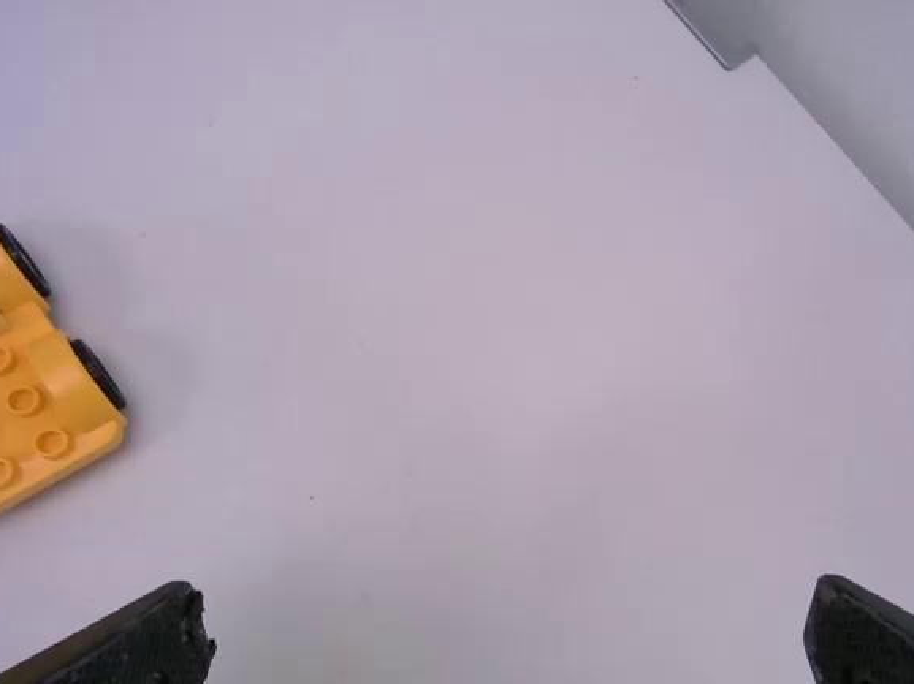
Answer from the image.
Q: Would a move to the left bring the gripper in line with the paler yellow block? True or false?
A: true
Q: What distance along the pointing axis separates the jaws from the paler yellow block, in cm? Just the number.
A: 9.6
